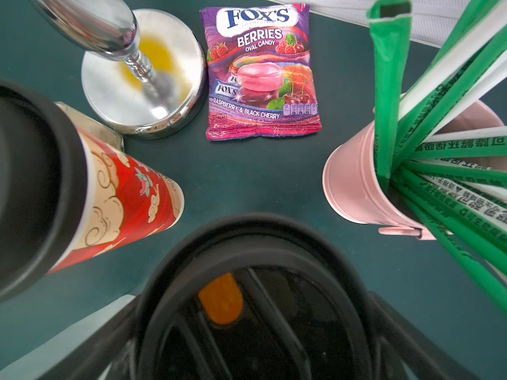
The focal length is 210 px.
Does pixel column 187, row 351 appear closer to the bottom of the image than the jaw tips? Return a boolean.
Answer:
true
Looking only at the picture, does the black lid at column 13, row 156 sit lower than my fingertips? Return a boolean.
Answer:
false
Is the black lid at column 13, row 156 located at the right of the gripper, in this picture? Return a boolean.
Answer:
false
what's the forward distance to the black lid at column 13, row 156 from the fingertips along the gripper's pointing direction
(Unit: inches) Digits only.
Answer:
0.3
